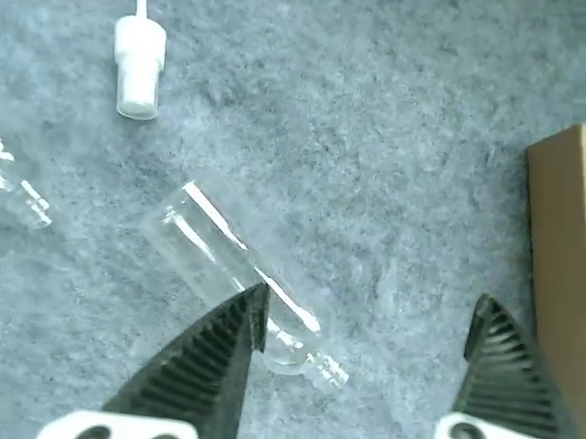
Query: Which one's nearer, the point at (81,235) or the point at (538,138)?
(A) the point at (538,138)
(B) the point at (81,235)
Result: B
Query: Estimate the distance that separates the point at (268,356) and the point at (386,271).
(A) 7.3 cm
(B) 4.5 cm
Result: A
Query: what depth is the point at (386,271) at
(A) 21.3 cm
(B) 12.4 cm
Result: A
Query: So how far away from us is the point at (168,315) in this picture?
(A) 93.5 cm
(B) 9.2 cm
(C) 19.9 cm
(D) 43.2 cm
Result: C
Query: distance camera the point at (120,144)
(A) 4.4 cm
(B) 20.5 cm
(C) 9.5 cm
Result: B
